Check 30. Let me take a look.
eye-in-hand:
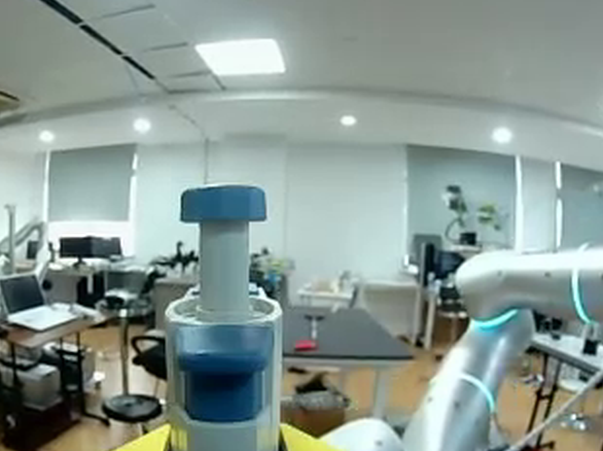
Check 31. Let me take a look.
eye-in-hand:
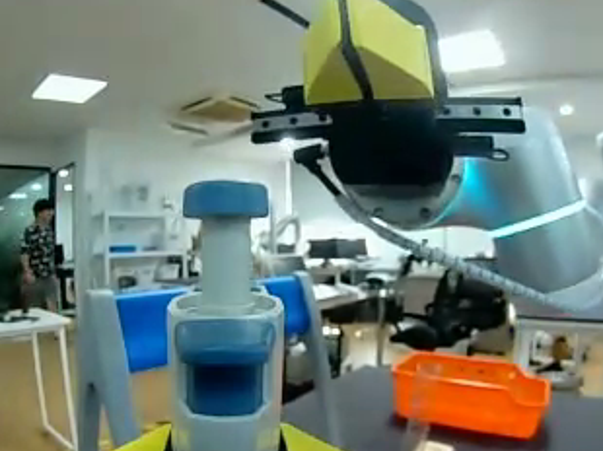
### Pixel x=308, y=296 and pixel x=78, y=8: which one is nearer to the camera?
pixel x=308, y=296

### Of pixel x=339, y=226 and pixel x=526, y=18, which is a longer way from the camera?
pixel x=339, y=226

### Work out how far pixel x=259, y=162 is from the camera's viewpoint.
roughly 6.42m

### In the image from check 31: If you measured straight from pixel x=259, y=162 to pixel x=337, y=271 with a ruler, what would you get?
roughly 2.09m

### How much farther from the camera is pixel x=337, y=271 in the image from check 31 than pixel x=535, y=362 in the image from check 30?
1.74m

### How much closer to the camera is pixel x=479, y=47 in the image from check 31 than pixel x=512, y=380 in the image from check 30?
0.63m

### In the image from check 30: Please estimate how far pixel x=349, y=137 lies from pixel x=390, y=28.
roughly 2.73m

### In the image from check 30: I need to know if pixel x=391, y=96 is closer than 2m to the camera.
no

